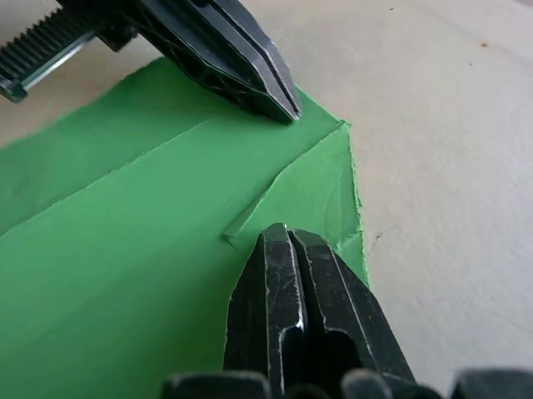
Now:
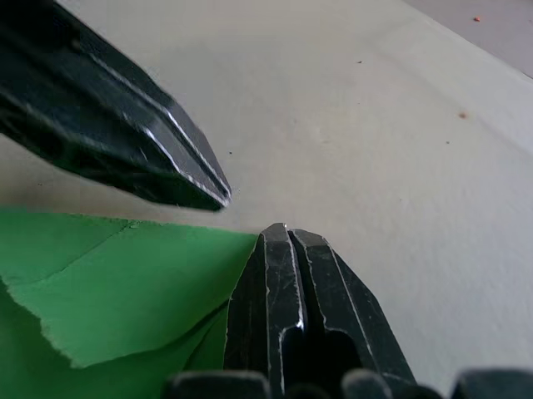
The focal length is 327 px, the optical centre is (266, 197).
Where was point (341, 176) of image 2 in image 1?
[380, 90]
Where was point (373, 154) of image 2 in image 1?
[405, 74]
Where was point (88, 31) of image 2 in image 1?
out of view
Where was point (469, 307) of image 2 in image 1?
[491, 176]
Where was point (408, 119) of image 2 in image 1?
[434, 49]
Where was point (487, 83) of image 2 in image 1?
[507, 20]
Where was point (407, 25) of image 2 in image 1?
out of view
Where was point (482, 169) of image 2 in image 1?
[502, 84]
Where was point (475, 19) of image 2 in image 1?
out of view
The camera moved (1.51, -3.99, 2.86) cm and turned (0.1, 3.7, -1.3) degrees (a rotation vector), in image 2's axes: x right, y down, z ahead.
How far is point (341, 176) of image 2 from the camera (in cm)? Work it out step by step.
Same point in image 1: (380, 90)
Lens distortion: small
Corrected for the turn = (380, 90) rotated by (-0.1, -3.7, 1.3) degrees = (359, 95)
Shift in y = 95 - 176 = -81 px
Pixels from centre = 95 - 197 = -102 px
Depth = (focal length * move down - pixels from centre * move ahead) / shift = (327 * (-3.99) - (-102) * 2.86) / (-81) = (-1304.73 - (-291.72)) / (-81) = -1013.01 / (-81) = 12.5 cm
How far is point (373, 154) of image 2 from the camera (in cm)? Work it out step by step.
Same point in image 1: (405, 74)
Lens distortion: small
Corrected for the turn = (405, 74) rotated by (-0.1, -3.7, 1.3) degrees = (383, 81)
Shift in y = 81 - 154 = -73 px
Pixels from centre = 81 - 197 = -116 px
Depth = (focal length * move down - pixels from centre * move ahead) / shift = (327 * (-3.99) - (-116) * 2.86) / (-73) = (-1304.73 - (-331.76)) / (-73) = -972.97 / (-73) = 13.3 cm
